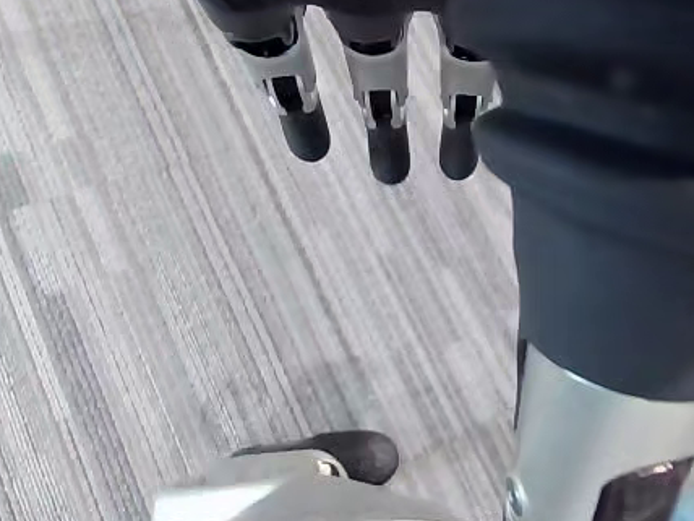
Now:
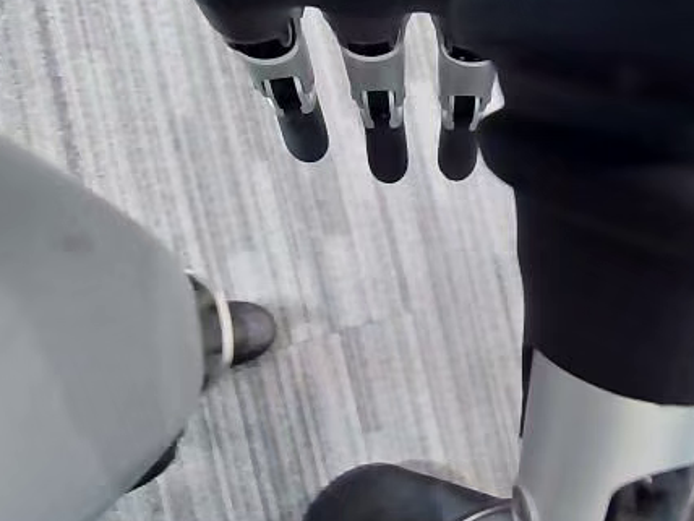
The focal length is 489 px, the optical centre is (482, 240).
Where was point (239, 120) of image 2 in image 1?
[431, 241]
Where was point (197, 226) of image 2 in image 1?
[426, 331]
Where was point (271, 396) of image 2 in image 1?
[513, 456]
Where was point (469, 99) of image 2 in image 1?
on the gripper
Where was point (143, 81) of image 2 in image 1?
[364, 234]
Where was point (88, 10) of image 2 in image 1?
[317, 194]
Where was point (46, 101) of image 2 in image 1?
[309, 268]
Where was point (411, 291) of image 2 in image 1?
hidden
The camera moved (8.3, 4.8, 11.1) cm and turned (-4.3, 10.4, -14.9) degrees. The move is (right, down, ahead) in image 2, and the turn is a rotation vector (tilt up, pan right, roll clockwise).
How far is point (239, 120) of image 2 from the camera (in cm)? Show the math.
In image 1: (431, 241)
Lens distortion: small
With the camera's turn undone = (431, 241) rotated by (4.3, -10.4, 14.9) degrees = (346, 178)
Shift in x = 346 - 239 = 107 px
Pixels from centre = 346 - 482 = -136 px
Depth = (focal length · move right - pixels from centre · move ahead) / shift = (489 · 8.3 - (-136) · 11.1) / 107 = (4058.7 - (-1509.6)) / 107 = 5568.3 / 107 = 52.0 cm
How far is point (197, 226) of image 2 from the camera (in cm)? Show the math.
In image 1: (426, 331)
Lens distortion: small
With the camera's turn undone = (426, 331) rotated by (4.3, -10.4, 14.9) degrees = (317, 267)
Shift in x = 317 - 197 = 120 px
Pixels from centre = 317 - 482 = -165 px
Depth = (focal length · move right - pixels from centre · move ahead) / shift = (489 · 8.3 - (-165) · 11.1) / 120 = (4058.7 - (-1831.5)) / 120 = 5890.2 / 120 = 49.1 cm
